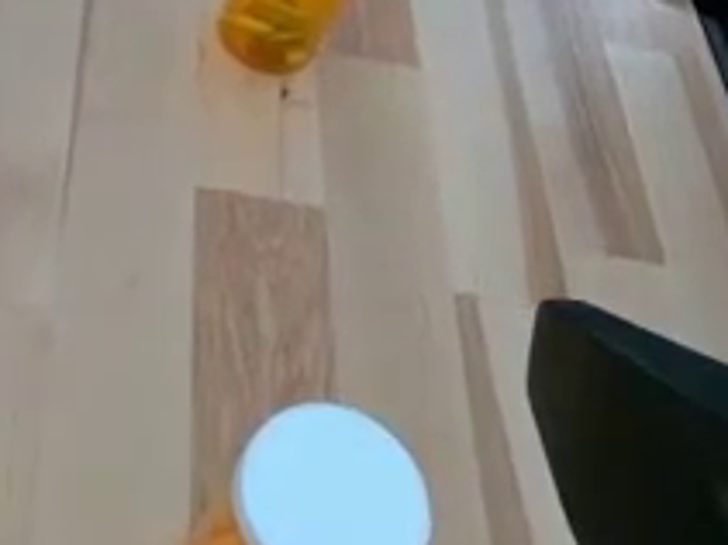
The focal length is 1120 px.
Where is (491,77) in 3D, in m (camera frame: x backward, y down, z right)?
(-0.457, -0.078, 0.049)

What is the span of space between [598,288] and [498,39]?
0.381ft

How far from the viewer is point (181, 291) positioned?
1.149 feet

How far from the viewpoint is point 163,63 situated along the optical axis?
0.396 m

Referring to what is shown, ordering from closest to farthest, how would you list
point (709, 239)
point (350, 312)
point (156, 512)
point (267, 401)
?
point (156, 512) < point (267, 401) < point (350, 312) < point (709, 239)

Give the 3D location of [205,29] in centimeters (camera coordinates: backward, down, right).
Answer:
(-41.2, -9.1, -6.0)

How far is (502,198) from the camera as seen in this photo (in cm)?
42.3

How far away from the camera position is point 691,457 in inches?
3.45

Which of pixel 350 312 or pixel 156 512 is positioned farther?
pixel 350 312

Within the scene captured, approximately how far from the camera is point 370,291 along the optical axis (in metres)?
0.379

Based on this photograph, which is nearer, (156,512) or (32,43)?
(156,512)

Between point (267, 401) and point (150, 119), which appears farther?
point (150, 119)

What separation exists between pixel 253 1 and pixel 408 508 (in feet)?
0.652

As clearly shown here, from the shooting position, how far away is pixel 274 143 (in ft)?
1.300

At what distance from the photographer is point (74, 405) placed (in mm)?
317

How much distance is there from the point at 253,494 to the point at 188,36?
21.0 cm

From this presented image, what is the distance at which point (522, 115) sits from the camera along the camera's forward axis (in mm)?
451

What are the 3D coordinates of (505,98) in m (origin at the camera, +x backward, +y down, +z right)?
(-0.453, -0.069, 0.053)

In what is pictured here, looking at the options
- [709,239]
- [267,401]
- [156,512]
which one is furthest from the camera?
[709,239]

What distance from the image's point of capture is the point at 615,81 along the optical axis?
1.585ft

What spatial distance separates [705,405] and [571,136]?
377 mm

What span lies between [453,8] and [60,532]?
0.276 metres

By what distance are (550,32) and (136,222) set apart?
0.215 m
